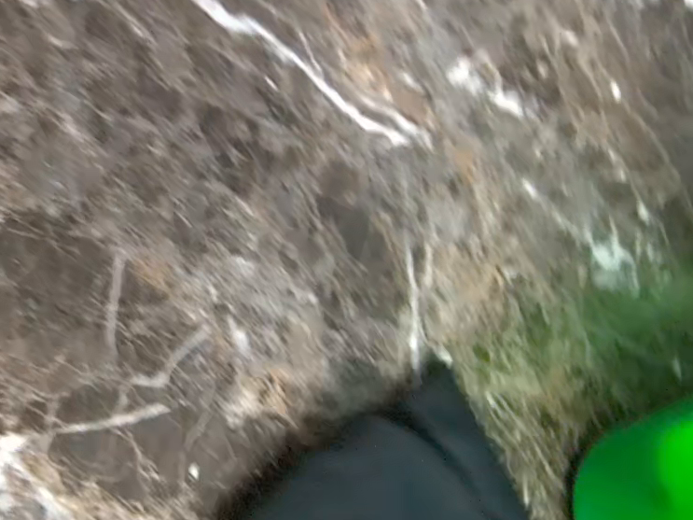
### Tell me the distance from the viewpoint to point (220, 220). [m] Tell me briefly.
Somewhere near 0.258 meters.

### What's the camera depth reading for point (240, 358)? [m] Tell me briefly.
Roughly 0.256 meters from the viewpoint.

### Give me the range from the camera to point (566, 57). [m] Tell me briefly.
It's roughly 0.376 meters from the lens.

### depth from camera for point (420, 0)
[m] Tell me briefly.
0.329 meters.

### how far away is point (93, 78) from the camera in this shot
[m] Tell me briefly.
Roughly 0.233 meters.

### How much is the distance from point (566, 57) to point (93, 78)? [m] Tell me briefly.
Approximately 0.250 meters.

